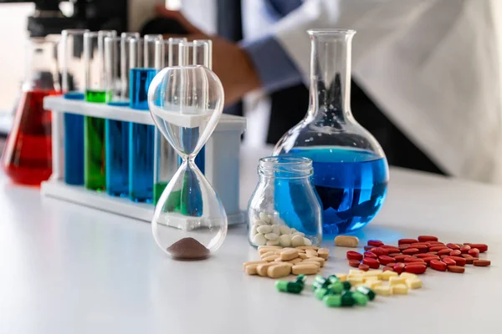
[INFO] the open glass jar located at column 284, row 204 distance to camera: 83 cm
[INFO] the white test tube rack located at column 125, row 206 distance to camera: 94 cm
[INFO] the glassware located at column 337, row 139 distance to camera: 88 cm
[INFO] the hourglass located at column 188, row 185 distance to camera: 82 cm
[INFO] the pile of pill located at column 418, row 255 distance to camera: 83 cm
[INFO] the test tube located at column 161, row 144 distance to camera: 91 cm
